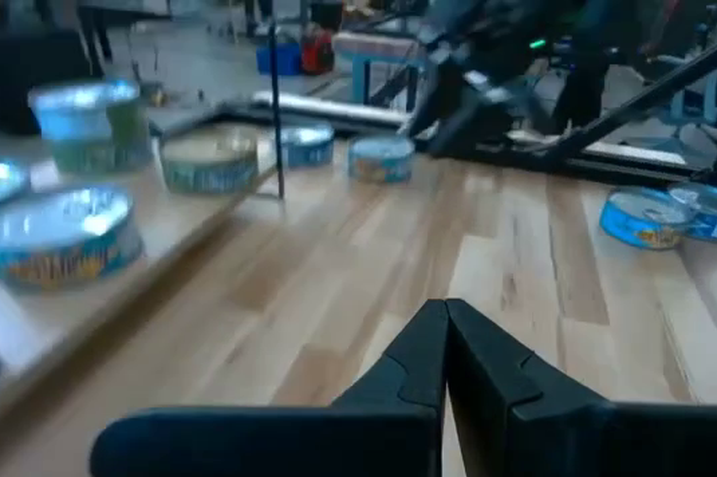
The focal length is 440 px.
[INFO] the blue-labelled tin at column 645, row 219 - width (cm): 8.1
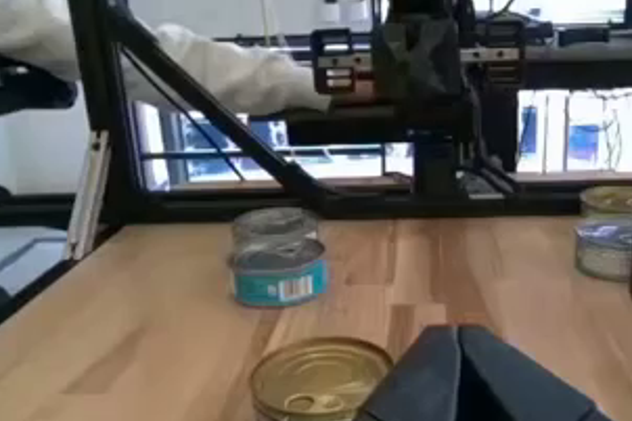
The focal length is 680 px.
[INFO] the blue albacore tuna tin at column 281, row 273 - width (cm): 5.4
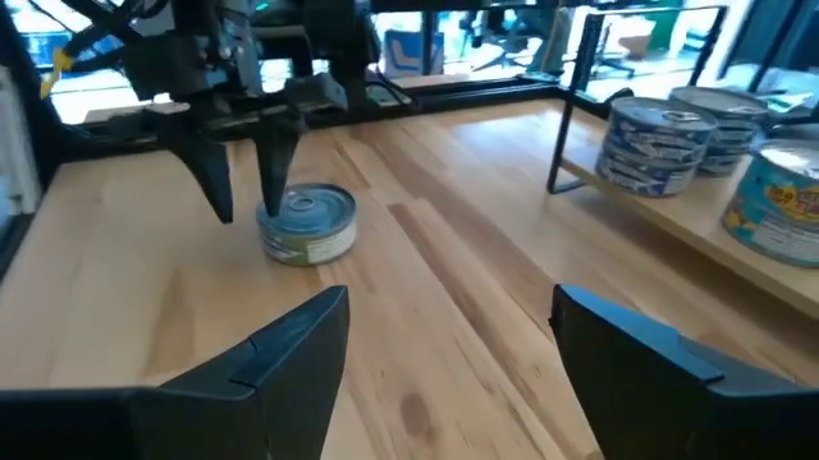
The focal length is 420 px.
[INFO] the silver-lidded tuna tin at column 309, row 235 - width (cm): 7.8
